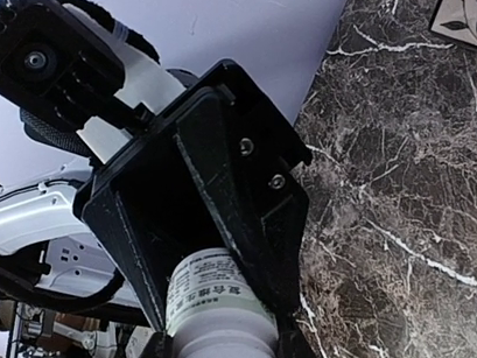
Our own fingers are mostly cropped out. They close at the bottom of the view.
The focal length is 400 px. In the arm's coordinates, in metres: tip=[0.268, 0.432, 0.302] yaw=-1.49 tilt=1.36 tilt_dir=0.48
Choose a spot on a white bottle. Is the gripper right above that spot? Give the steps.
White bottle: pixel (225, 331)
Going straight down, the gripper lands at: (227, 349)
Offset right in the image ≈ 0.010 m
Offset up in the image ≈ 0.002 m
Image right, in the arm's axes = (cos(yaw), sin(yaw)) = (cos(-1.49), sin(-1.49)) = (0.081, -0.997)
Image up, in the arm's axes = (-sin(yaw), cos(yaw)) = (0.997, 0.081)
Move = offset right * image right + offset up * image up = 0.010 * (0.081, -0.997) + 0.002 * (0.997, 0.081) = (0.003, -0.010) m
Target = tip + move = (0.268, 0.432) + (0.003, -0.010) = (0.271, 0.422) m
Length of the move = sqrt(0.003^2 + (-0.010)^2) = 0.010 m
Lined up (within 0.02 m)? 0.010 < 0.02, so yes
